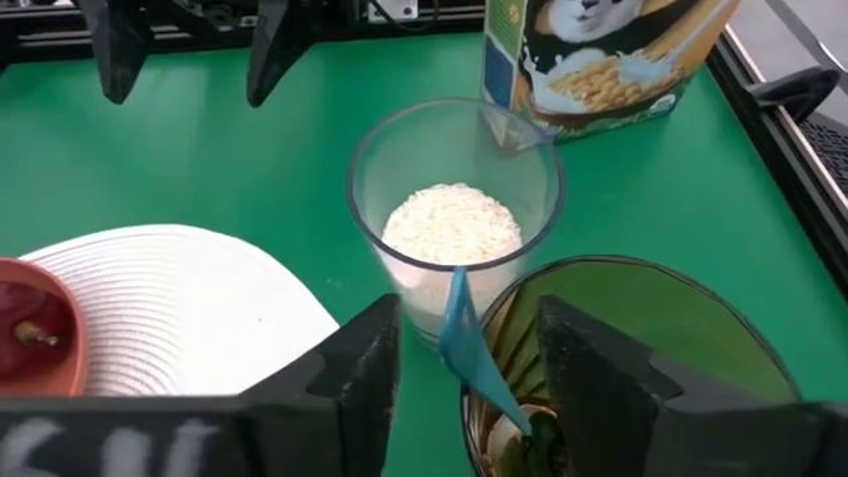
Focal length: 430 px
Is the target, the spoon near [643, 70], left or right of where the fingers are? Right
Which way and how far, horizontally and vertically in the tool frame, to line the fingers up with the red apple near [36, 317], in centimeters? Left 24.5 cm / down 7.7 cm
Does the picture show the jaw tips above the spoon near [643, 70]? No
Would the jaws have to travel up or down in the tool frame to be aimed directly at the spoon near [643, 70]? Up
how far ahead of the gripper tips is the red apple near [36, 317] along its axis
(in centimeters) 12.6 cm
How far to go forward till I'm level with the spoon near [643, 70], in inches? 9.8 in
